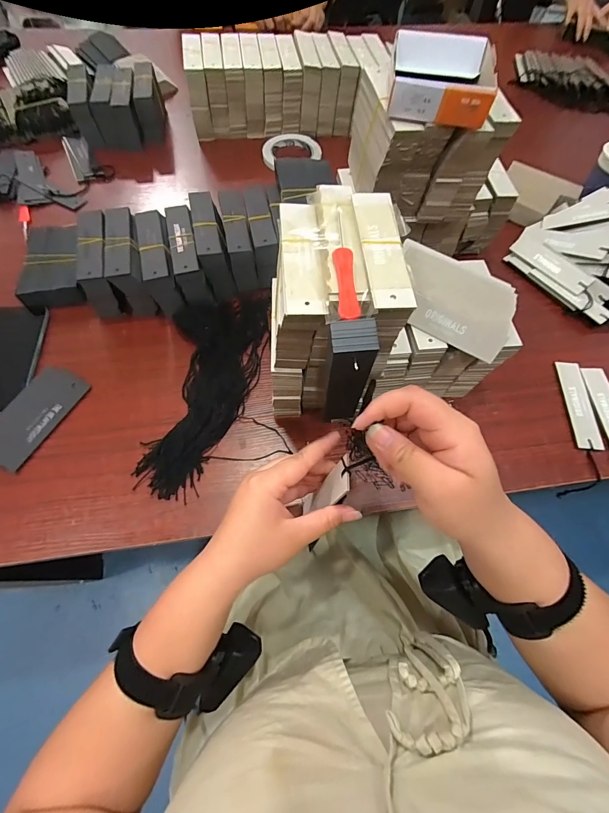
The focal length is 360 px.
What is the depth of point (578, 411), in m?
0.469
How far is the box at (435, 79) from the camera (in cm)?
37.0
